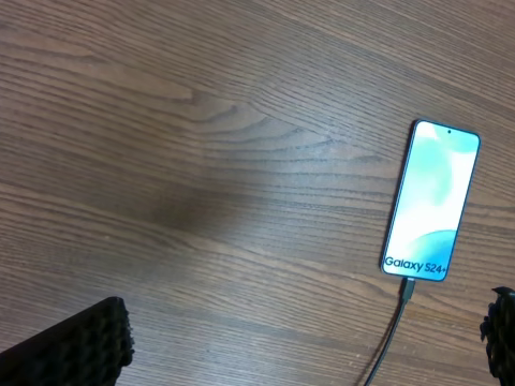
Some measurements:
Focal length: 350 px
forward gap from the fingertips along the tool axis to the phone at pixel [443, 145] - 26 cm
the phone left/right of gripper - right
